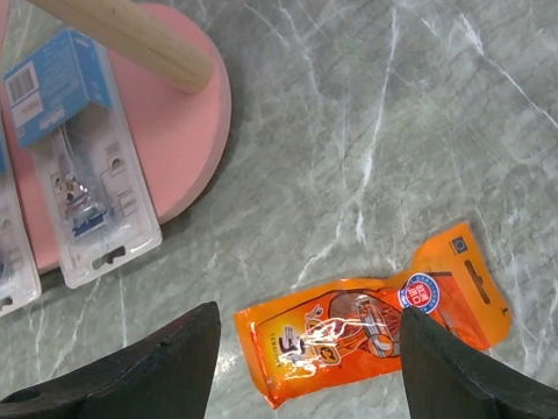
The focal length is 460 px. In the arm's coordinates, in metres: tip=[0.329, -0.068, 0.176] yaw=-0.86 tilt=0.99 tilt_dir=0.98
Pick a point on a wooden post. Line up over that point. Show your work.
Wooden post: pixel (90, 6)
Going straight down, the gripper lands at: (411, 302)
Offset right in the picture ≈ -0.137 m
Offset up in the picture ≈ 0.156 m
Picture right, in the arm's axes = (cos(yaw), sin(yaw)) = (cos(-0.86), sin(-0.86)) = (0.652, -0.758)
Picture up, in the arm's axes = (-sin(yaw), cos(yaw)) = (0.758, 0.652)
Move = offset right × picture right + offset up × picture up = -0.137 × (0.652, -0.758) + 0.156 × (0.758, 0.652) = (0.029, 0.206) m
Target = tip + move = (0.329, -0.068) + (0.029, 0.206) = (0.358, 0.138) m
Distance to move = √(0.029² + 0.206²) = 0.208 m
Lined up already (within 0.02 m)? 0.208 ≥ 0.02, so no
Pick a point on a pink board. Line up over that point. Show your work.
Pink board: pixel (180, 130)
Going straight down, the gripper lands at: (411, 302)
Offset right in the picture ≈ -0.163 m
Offset up in the picture ≈ 0.127 m
Picture right, in the arm's axes = (cos(yaw), sin(yaw)) = (cos(-0.86), sin(-0.86)) = (0.652, -0.758)
Picture up, in the arm's axes = (-sin(yaw), cos(yaw)) = (0.758, 0.652)
Move = offset right × picture right + offset up × picture up = -0.163 × (0.652, -0.758) + 0.127 × (0.758, 0.652) = (-0.010, 0.206) m
Target = tip + move = (0.329, -0.068) + (-0.010, 0.206) = (0.319, 0.138) m
Distance to move = √((-0.010)² + 0.206²) = 0.206 m
Lined up already (within 0.02 m)? 0.206 ≥ 0.02, so no
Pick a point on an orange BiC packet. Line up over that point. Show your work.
Orange BiC packet: pixel (330, 334)
Going straight down, the gripper lands at: (411, 302)
Offset right in the picture ≈ -0.048 m
Offset up in the picture ≈ -0.021 m
Picture right, in the arm's axes = (cos(yaw), sin(yaw)) = (cos(-0.86), sin(-0.86)) = (0.652, -0.758)
Picture up, in the arm's axes = (-sin(yaw), cos(yaw)) = (0.758, 0.652)
Move = offset right × picture right + offset up × picture up = -0.048 × (0.652, -0.758) + (-0.021) × (0.758, 0.652) = (-0.047, 0.023) m
Target = tip + move = (0.329, -0.068) + (-0.047, 0.023) = (0.282, -0.045) m
Distance to move = √((-0.047)² + 0.023²) = 0.052 m
Lined up already (within 0.02 m)? 0.052 ≥ 0.02, so no
